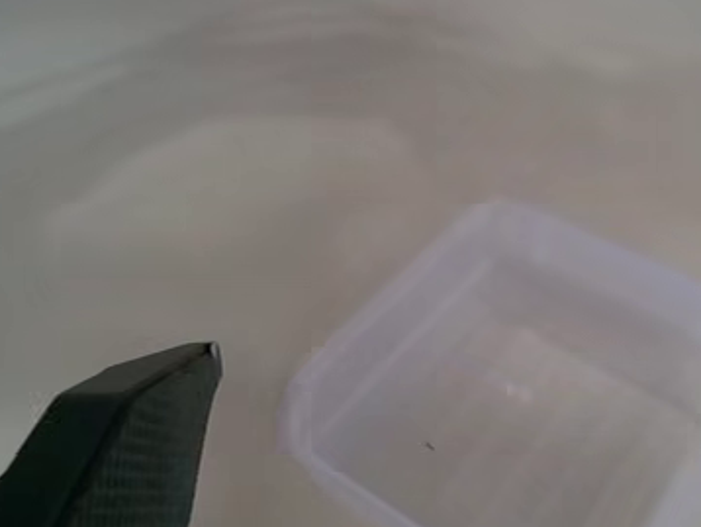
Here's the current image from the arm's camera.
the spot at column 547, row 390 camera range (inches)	10.1
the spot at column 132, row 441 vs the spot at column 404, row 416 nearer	spot at column 132, row 441
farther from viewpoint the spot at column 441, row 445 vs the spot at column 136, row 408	spot at column 441, row 445
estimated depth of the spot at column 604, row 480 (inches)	9.1
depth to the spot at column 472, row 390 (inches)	10.3
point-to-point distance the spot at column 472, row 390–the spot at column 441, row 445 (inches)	1.0
